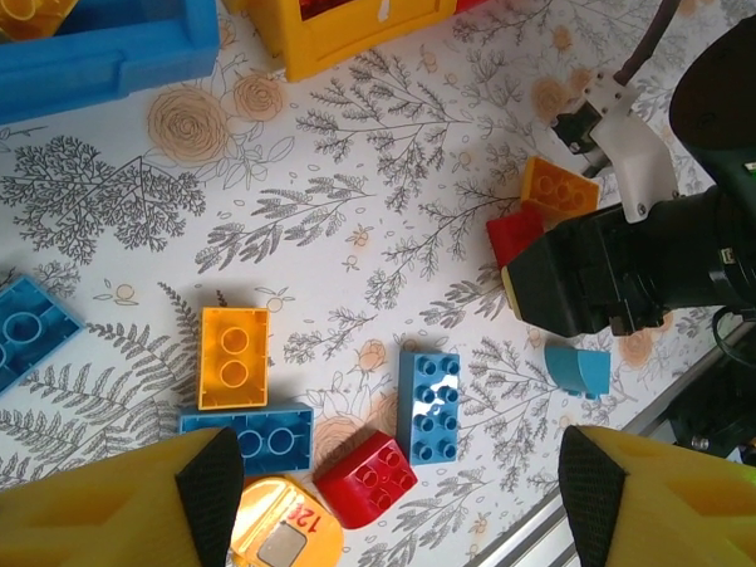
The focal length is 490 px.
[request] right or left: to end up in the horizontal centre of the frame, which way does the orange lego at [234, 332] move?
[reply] right
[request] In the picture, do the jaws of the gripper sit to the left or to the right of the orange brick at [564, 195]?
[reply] left
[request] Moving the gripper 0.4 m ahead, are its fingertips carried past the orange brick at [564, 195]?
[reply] Yes
